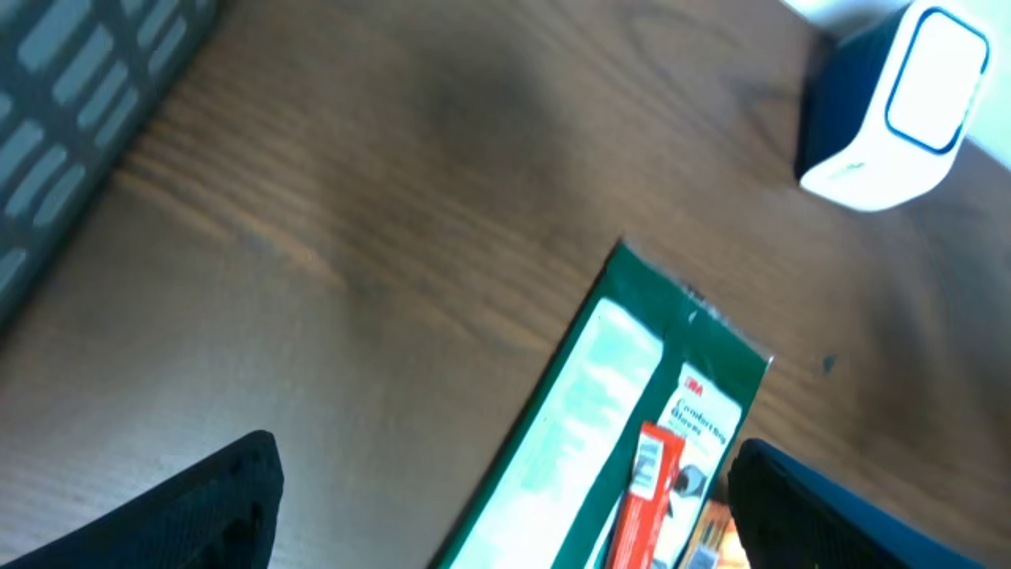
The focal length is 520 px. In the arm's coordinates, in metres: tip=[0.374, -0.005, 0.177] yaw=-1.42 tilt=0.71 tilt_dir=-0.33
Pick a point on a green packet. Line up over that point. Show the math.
Green packet: at (654, 362)
Going straight down, the gripper lands at: (374, 401)
Gap right in the image: about 0.166 m
Gap up in the image: about 0.022 m
Image right, in the arm's axes = (cos(yaw), sin(yaw)) = (cos(-1.42), sin(-1.42)) = (0.150, -0.989)
Image up, in the arm's axes = (-sin(yaw), cos(yaw)) = (0.989, 0.150)
Move = gap right * image right + gap up * image up = 0.166 * (0.150, -0.989) + 0.022 * (0.989, 0.150) = (0.047, -0.161) m
Target = tip + move = (0.374, -0.005) + (0.047, -0.161) = (0.421, -0.166) m
Length of the move = sqrt(0.047^2 + (-0.161)^2) = 0.168 m
Lined up already (within 0.02 m)? 0.168 >= 0.02, so no
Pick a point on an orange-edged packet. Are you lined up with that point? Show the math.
Orange-edged packet: at (661, 444)
Going straight down, the gripper lands at: (374, 401)
Gap right in the image: about 0.166 m
Gap up in the image: about -0.027 m
Image right, in the arm's axes = (cos(yaw), sin(yaw)) = (cos(-1.42), sin(-1.42)) = (0.150, -0.989)
Image up, in the arm's axes = (-sin(yaw), cos(yaw)) = (0.989, 0.150)
Move = gap right * image right + gap up * image up = 0.166 * (0.150, -0.989) + (-0.027) * (0.989, 0.150) = (-0.002, -0.168) m
Target = tip + move = (0.374, -0.005) + (-0.002, -0.168) = (0.372, -0.173) m
Length of the move = sqrt((-0.002)^2 + (-0.168)^2) = 0.168 m
Lined up (within 0.02 m)? 0.168 >= 0.02, so no
